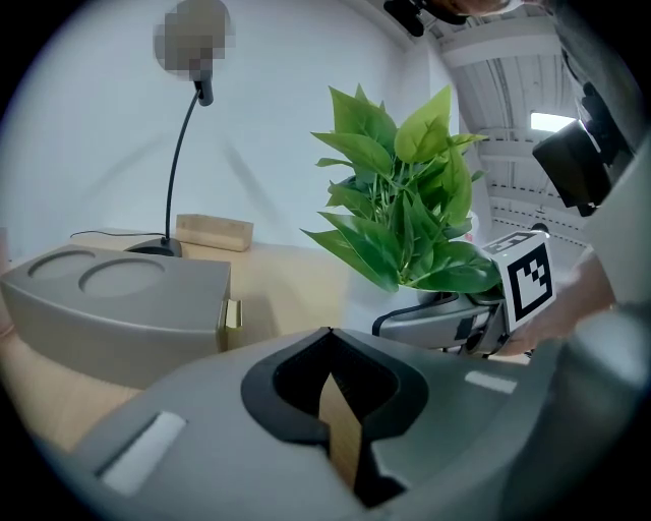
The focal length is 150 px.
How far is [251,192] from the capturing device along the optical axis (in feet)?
1.72

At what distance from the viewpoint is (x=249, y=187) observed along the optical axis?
0.51m

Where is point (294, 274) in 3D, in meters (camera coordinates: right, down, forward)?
(-0.078, 0.039, 0.358)

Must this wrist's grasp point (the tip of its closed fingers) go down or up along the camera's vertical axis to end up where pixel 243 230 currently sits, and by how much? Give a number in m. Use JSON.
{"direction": "up", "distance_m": 0.133}

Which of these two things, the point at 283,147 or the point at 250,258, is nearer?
the point at 250,258

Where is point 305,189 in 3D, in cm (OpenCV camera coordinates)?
(-9.2, -29.4, 62.5)

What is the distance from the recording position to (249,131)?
442mm

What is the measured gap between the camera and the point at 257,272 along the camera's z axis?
1.046 ft

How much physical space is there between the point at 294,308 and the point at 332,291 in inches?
4.22

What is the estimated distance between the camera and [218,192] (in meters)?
0.46

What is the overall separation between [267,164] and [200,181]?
0.828 ft

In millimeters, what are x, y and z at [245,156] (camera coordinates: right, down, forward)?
(-301, -377, 468)

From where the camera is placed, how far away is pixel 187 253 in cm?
30.0

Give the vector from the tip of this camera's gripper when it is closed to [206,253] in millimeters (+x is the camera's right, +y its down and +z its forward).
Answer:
(-320, -64, 229)

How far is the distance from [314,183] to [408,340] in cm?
67.2

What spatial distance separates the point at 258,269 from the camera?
1.099 feet

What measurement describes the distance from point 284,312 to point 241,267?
184 mm

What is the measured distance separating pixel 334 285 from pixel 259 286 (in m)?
0.16

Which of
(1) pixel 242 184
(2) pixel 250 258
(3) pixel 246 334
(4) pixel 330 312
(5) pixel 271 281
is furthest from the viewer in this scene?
(1) pixel 242 184

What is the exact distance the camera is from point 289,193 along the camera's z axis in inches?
23.46

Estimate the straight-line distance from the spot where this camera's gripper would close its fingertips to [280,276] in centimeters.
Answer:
24.4

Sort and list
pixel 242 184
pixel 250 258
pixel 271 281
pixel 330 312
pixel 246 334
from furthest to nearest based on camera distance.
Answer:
pixel 242 184 > pixel 250 258 > pixel 271 281 > pixel 330 312 > pixel 246 334

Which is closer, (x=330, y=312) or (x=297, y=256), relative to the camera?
(x=330, y=312)

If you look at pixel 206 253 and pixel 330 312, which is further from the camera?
pixel 206 253

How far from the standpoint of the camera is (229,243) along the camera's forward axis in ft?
1.30

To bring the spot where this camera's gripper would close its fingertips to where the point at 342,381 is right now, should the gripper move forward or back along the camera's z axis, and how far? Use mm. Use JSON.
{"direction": "back", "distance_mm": 24}

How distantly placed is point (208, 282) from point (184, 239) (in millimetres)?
386
